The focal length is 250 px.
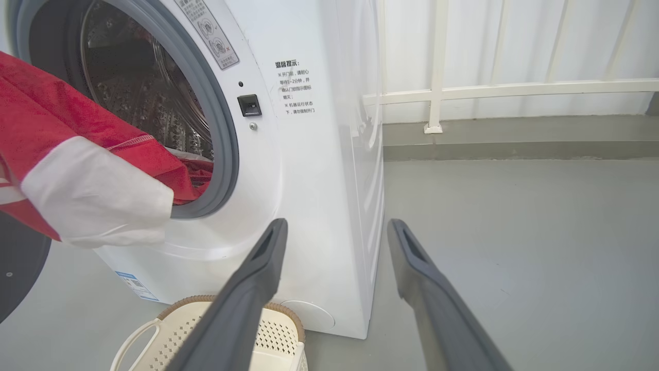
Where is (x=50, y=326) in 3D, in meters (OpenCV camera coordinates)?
(-0.694, 0.355, 0.591)

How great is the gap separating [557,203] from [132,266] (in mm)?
1022

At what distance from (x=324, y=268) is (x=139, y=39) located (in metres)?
0.569

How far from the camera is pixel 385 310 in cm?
49.8

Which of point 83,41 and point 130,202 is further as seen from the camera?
point 83,41

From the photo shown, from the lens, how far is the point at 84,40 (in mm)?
346

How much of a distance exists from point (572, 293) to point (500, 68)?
701 mm

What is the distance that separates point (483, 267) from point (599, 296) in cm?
19.8

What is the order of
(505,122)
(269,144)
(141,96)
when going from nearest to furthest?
(269,144), (141,96), (505,122)

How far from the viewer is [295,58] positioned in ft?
0.666

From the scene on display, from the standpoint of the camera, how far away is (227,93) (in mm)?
257

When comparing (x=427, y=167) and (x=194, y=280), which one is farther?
(x=427, y=167)

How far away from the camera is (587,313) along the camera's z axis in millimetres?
422

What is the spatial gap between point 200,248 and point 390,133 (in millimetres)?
772

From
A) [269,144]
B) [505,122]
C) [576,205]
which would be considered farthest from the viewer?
[505,122]

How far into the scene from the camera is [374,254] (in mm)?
507

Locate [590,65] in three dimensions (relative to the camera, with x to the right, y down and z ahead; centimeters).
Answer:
(83.2, -38.0, 75.4)

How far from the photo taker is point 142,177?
0.799 ft

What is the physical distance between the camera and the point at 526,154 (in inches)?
32.34

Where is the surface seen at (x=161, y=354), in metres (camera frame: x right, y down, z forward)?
(-0.281, 0.288, 0.419)

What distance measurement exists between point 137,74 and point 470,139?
957 millimetres

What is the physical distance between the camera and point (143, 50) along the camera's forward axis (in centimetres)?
50.7

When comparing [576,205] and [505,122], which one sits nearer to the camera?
[576,205]
